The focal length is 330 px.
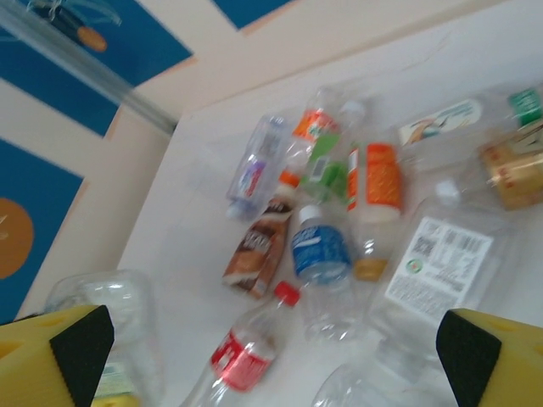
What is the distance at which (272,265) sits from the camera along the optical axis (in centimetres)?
43.6

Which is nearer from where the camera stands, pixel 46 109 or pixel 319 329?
pixel 319 329

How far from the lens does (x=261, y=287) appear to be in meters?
0.42

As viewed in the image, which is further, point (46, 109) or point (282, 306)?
point (46, 109)

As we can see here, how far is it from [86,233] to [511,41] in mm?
833

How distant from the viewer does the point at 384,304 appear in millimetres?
303

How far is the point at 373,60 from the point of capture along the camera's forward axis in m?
0.52

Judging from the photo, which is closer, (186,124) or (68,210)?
(68,210)

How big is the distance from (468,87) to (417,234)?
217 mm

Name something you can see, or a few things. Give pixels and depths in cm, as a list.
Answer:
- loose bottles (318,250): 36.1 cm

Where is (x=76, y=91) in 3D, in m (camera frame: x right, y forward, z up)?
(-0.442, 0.756, 0.255)

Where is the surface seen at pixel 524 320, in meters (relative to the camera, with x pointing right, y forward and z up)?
(0.214, 0.277, -0.098)

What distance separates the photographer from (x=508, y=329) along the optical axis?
0.08 meters

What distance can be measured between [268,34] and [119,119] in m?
0.46

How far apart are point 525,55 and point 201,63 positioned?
541mm

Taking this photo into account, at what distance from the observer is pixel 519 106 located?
0.31m

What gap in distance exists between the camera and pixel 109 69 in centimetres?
77.5

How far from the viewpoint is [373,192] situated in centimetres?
35.4
